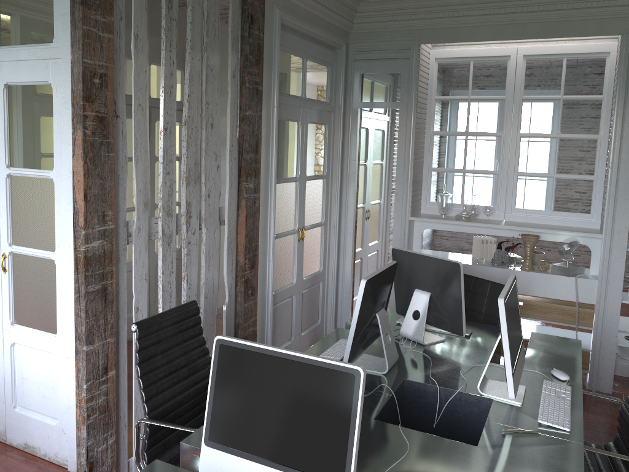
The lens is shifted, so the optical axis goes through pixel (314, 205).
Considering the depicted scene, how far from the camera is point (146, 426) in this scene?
2267 mm

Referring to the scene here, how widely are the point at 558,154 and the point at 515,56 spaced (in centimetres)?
88

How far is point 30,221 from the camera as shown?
116 inches

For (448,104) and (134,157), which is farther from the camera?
(448,104)

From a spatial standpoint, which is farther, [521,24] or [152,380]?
[521,24]

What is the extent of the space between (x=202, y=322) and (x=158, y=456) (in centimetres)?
102

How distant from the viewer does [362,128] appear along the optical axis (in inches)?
215

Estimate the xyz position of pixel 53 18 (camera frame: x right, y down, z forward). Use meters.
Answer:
(-1.31, -0.94, 2.73)

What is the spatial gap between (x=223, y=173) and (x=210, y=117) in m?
2.63

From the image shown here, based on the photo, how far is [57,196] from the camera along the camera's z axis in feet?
9.21

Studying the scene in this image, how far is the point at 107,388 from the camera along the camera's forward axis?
101 inches

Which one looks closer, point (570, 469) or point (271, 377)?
point (271, 377)

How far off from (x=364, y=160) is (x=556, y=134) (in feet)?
6.09

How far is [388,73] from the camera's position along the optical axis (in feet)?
15.5

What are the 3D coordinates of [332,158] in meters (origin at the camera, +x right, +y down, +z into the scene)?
(0.16, -0.41, 4.78)

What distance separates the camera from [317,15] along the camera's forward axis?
417 cm

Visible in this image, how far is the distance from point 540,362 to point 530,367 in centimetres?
10

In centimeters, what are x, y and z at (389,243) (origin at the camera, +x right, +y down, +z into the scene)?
(87, 45, 637)

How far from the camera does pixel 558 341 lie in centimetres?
311

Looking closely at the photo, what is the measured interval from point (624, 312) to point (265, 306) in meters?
4.64

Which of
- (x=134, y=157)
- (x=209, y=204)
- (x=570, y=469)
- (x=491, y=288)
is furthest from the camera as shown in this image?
(x=491, y=288)

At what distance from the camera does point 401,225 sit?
15.5 feet

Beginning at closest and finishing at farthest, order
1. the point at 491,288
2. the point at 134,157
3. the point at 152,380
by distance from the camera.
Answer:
the point at 152,380 → the point at 134,157 → the point at 491,288
